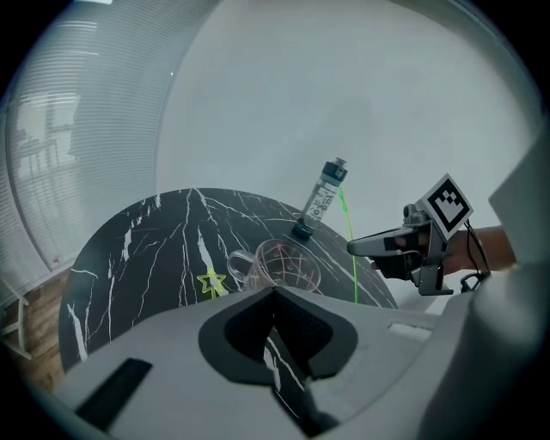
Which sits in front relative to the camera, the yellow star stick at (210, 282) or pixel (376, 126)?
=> The yellow star stick at (210, 282) is in front.
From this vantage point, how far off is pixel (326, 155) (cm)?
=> I'd estimate 59.3cm.
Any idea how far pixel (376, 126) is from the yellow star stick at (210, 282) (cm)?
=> About 87.4cm apart.
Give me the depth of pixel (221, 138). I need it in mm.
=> 695mm from the camera.
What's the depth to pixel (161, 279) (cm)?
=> It's roughly 14.8cm from the lens.
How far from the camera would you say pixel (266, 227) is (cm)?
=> 39.0cm.
